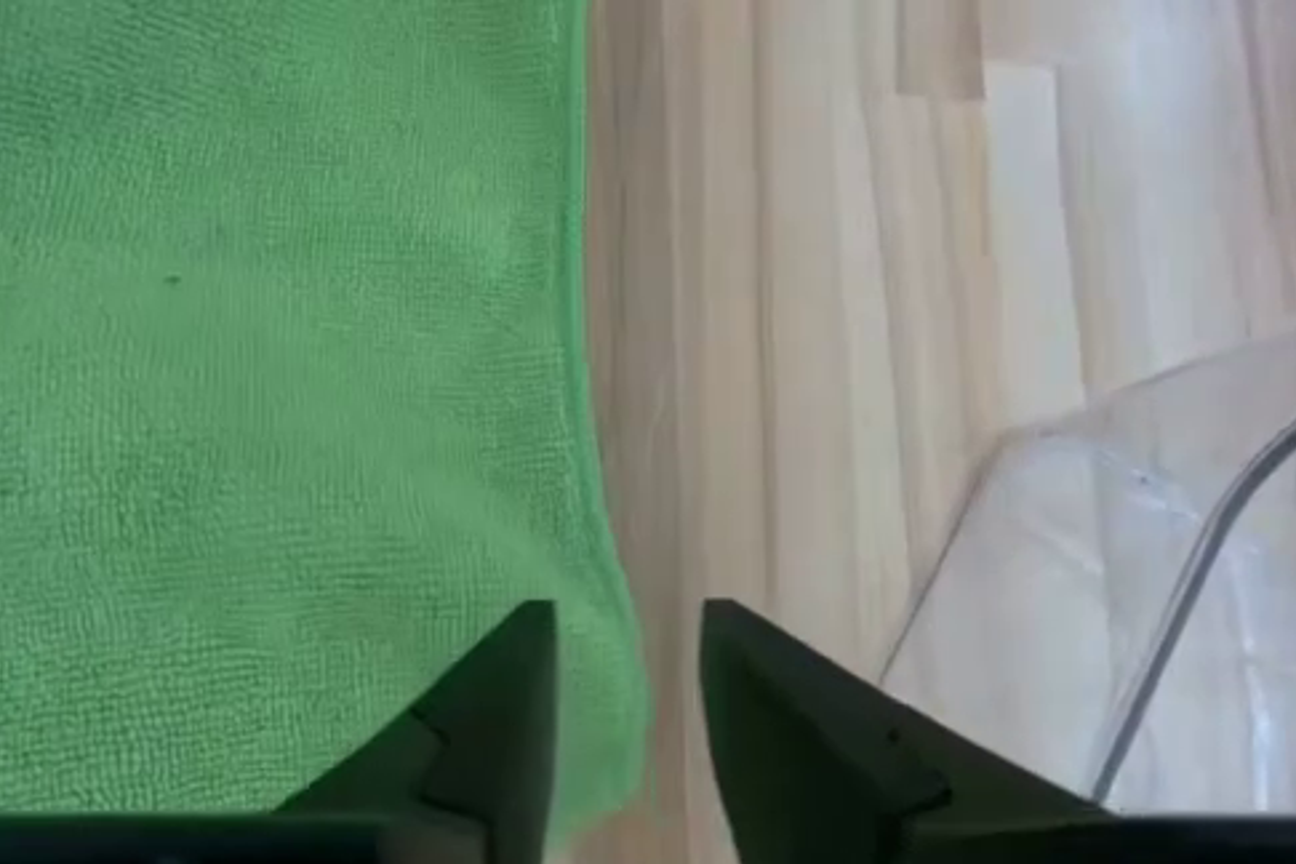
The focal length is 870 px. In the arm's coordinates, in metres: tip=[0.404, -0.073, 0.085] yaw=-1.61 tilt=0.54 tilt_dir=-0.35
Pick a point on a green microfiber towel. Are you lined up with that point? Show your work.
Green microfiber towel: pixel (153, 449)
Going straight down, the gripper lands at: (529, 629)
Error right in the picture ≈ -0.079 m
Error up in the picture ≈ 0.036 m
Picture right, in the arm's axes = (cos(yaw), sin(yaw)) = (cos(-1.61), sin(-1.61)) = (-0.039, -0.999)
Picture up, in the arm's axes = (-sin(yaw), cos(yaw)) = (0.999, -0.039)
Move = error right × picture right + error up × picture up = -0.079 × (-0.039, -0.999) + 0.036 × (0.999, -0.039) = (0.039, 0.078) m
Target = tip + move = (0.404, -0.073) + (0.039, 0.078) = (0.443, 0.005) m
Distance to move = √(0.039² + 0.078²) = 0.087 m
Lined up (within 0.02 m)? 0.087 ≥ 0.02, so no
